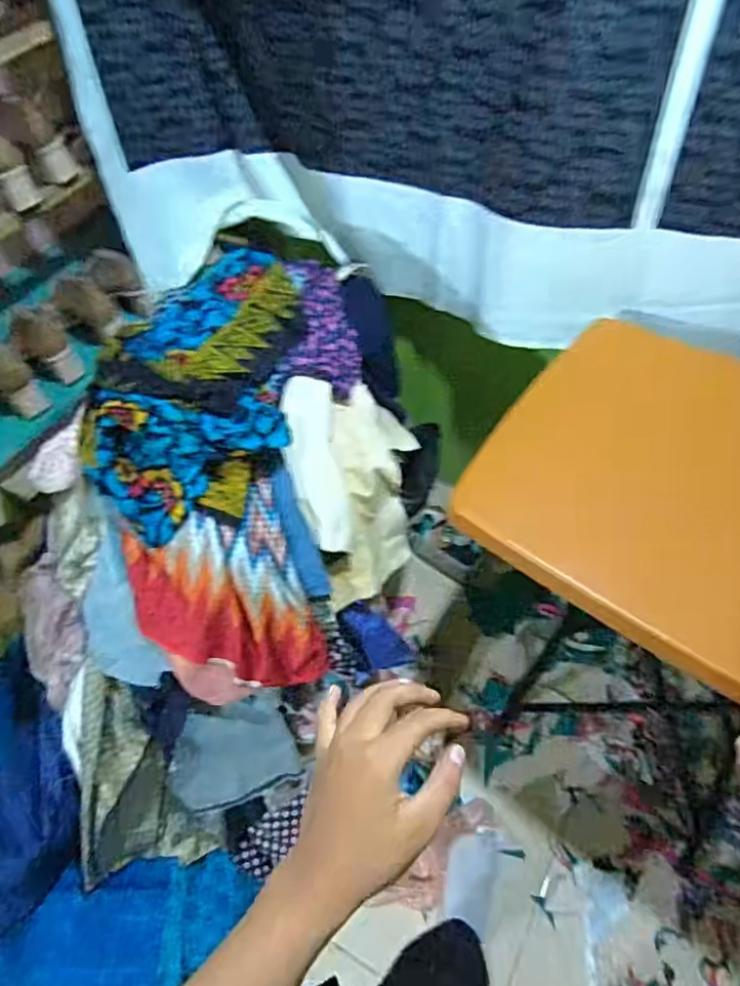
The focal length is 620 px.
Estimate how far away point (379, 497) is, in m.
0.983
